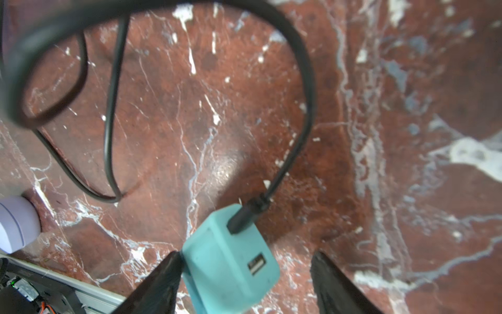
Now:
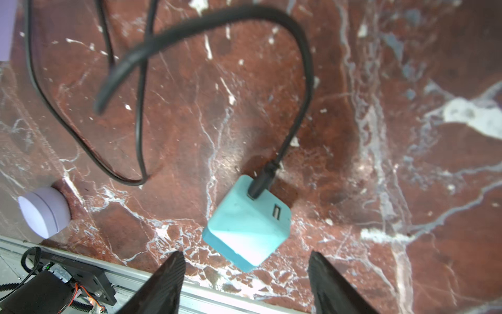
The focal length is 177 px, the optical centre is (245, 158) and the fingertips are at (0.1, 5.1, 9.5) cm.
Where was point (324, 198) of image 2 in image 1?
[314, 234]
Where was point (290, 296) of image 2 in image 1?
out of view
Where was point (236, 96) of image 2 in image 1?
[221, 116]
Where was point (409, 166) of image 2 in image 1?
[410, 207]
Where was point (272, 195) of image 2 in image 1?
[256, 230]
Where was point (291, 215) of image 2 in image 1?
[277, 251]
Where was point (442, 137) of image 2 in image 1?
[448, 178]
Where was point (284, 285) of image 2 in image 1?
out of view
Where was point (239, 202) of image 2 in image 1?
[218, 237]
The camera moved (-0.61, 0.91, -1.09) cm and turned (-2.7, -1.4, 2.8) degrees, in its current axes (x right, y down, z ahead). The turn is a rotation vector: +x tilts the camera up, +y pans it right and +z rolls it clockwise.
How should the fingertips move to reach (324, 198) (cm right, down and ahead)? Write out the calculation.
In image 1: (314, 234)
Lens distortion: small, but non-square pixels can throw off triangulation
Depth by eye ≈ 10.7 cm
Right of the camera = (x - centre x) * depth / focal length = (324 - 245) * 10.7 / 177 = 4.8 cm
Down from the camera = (y - centre y) * depth / focal length = (198 - 158) * 10.7 / 177 = 2.4 cm
From the fingertips = (right, down, depth) - fingertips = (4.8, 2.4, 10.7) - (0.1, 5.1, 9.5) = (4.7, -2.7, 1.2) cm
Is that point where the fingertips would close? no
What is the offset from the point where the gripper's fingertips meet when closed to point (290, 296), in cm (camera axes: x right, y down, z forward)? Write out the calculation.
In image 1: out of view, so can't triangulate
Depth by eye ≈ 15.0 cm
Right of the camera ≈ 3.8 cm
Down from the camera ≈ 11.0 cm
From the fingertips = (right, down, depth) - fingertips = (3.8, 11.0, 15.0) - (0.1, 5.1, 9.5) = (3.7, 5.9, 5.5) cm
Is that point where the fingertips would close? no
